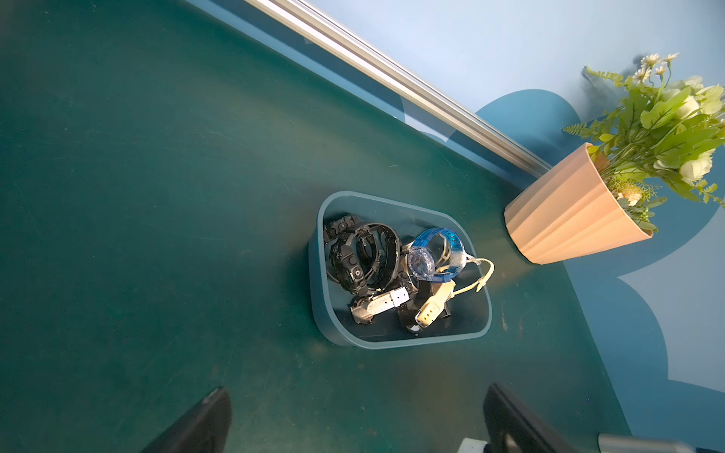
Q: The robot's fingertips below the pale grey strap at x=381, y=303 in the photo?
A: Yes.
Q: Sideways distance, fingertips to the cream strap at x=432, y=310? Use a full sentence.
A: For the fingers to line up with the cream strap at x=432, y=310, the hand should shift 8.9 cm to the right.
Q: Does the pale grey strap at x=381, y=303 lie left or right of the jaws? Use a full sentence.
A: With respect to the fingers, the pale grey strap at x=381, y=303 is located on the right.
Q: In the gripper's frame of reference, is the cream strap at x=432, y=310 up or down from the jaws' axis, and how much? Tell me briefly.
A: It's 12.1 cm down in the gripper's frame.
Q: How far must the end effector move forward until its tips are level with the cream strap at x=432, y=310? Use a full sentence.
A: For the fingertips to be even with the cream strap at x=432, y=310, the arm must advance 17.2 cm.
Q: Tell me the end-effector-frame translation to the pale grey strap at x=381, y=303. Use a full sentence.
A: Go 2.5 cm to the right, 9.0 cm down and 14.7 cm forward.
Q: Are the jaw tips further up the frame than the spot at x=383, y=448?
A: Yes.
